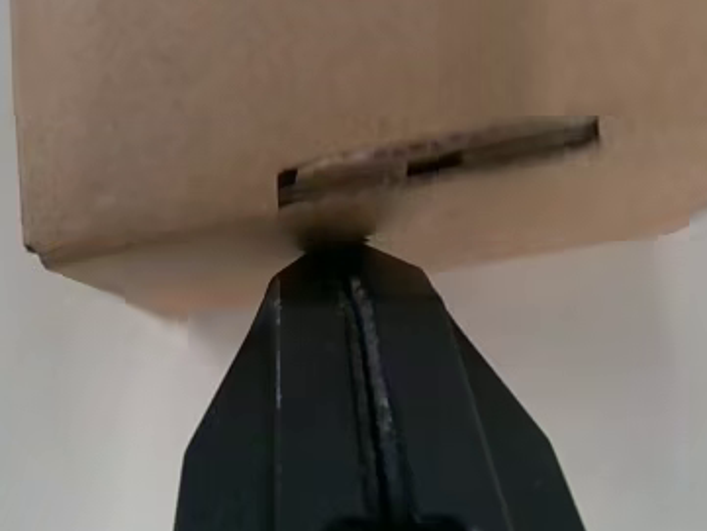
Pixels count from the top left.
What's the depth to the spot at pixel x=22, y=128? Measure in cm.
The depth is 7.8 cm.
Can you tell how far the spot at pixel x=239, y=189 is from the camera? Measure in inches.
2.9 in or so.
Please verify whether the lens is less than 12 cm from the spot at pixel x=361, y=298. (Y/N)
Y.
